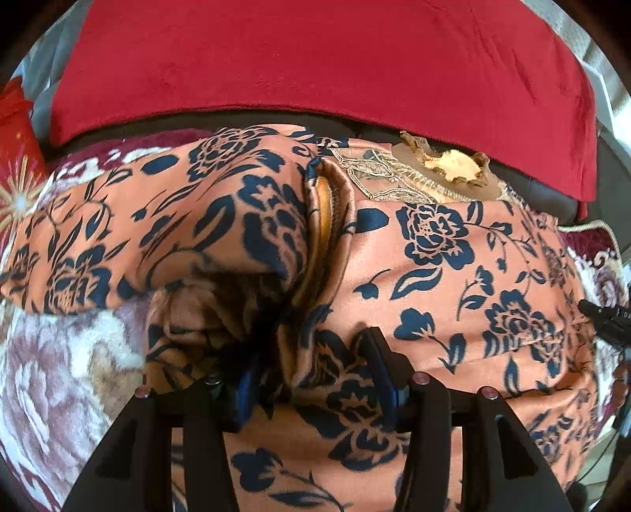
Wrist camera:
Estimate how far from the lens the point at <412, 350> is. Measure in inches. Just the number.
4.4
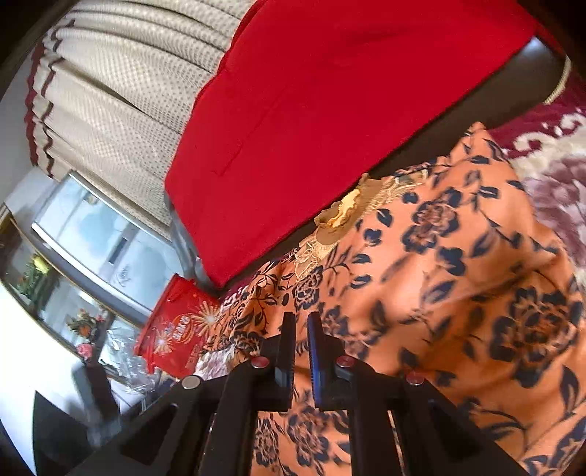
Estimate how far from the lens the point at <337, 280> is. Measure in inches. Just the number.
10.2
